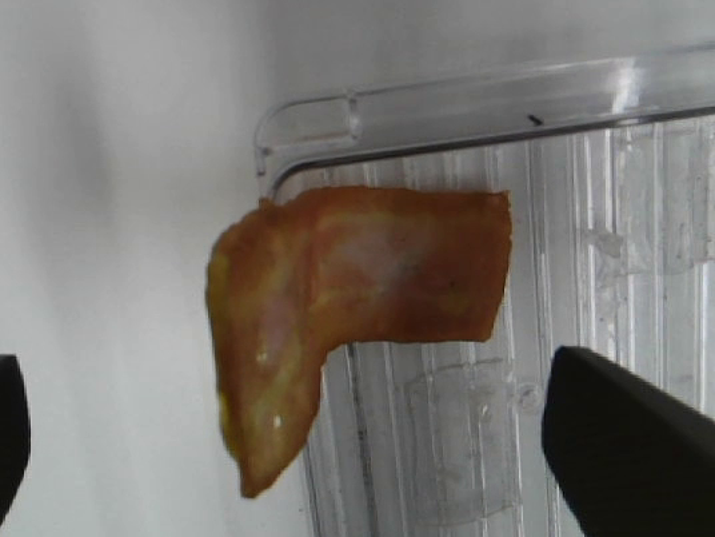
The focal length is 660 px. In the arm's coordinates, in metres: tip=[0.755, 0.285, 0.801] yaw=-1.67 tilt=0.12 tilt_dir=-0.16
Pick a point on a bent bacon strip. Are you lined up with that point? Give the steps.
Bent bacon strip: pixel (356, 281)
Where the gripper would land: (285, 397)
Gap right in the image ≈ 0.021 m
Gap up in the image ≈ 0.003 m
Image right, in the arm's axes = (cos(yaw), sin(yaw)) = (cos(-1.67), sin(-1.67)) = (-0.099, -0.995)
Image up, in the arm's axes = (-sin(yaw), cos(yaw)) = (0.995, -0.099)
Move = gap right × image right + gap up × image up = 0.021 × (-0.099, -0.995) + 0.003 × (0.995, -0.099) = (0.001, -0.021) m
Goal = tip + move = (0.755, 0.285) + (0.001, -0.021) = (0.756, 0.264) m
Length of the move = √(0.001² + (-0.021)²) = 0.021 m
Lined up (within 0.02 m)? 0.021 ≥ 0.02, so no
